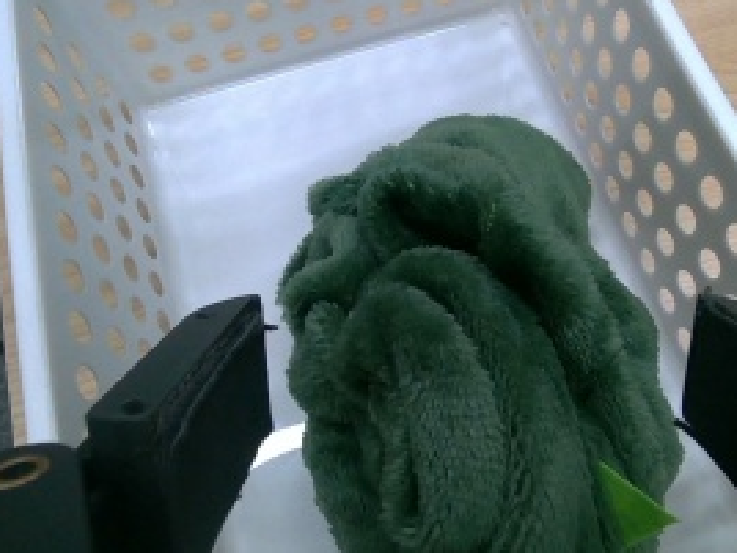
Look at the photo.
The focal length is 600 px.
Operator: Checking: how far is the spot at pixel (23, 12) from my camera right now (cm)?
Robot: About 17.4 cm from the camera.
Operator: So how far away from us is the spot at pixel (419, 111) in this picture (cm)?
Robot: It's about 23.2 cm away.
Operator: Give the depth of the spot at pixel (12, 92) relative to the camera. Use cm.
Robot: About 15.8 cm.
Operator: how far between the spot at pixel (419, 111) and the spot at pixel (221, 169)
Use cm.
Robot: About 7.9 cm apart.
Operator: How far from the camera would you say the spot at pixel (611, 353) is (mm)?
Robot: It's 118 mm away.
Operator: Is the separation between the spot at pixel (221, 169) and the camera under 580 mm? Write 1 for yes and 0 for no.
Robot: 1
